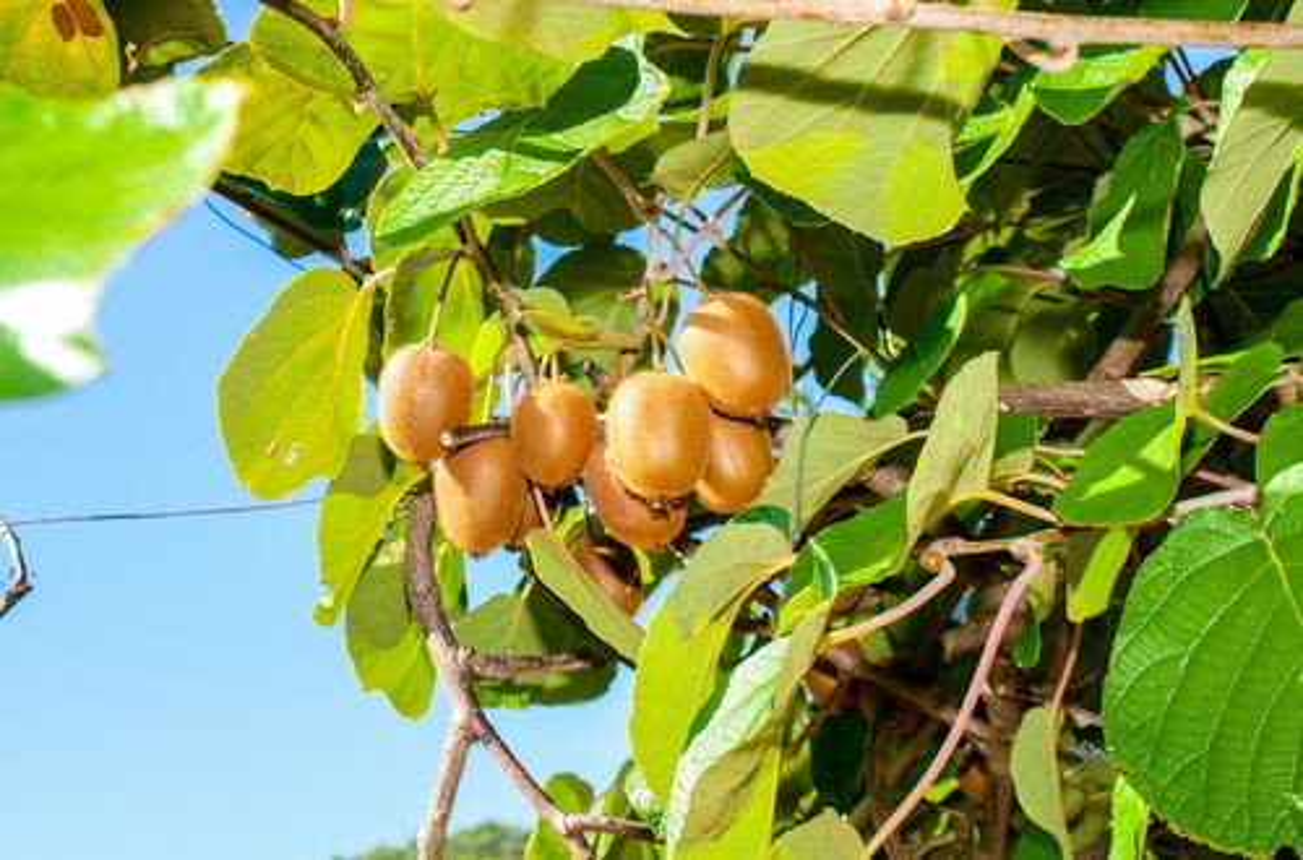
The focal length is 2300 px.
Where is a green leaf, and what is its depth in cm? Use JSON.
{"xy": [527, 144], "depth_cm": 99.0}
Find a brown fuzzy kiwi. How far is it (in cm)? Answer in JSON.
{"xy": [736, 355], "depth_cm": 105.9}
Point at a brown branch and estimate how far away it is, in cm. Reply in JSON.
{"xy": [1153, 308], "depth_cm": 124.9}
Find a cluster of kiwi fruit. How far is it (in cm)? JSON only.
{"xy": [613, 459], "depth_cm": 105.3}
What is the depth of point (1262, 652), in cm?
95.9
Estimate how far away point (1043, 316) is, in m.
1.488
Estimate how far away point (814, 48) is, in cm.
97.5
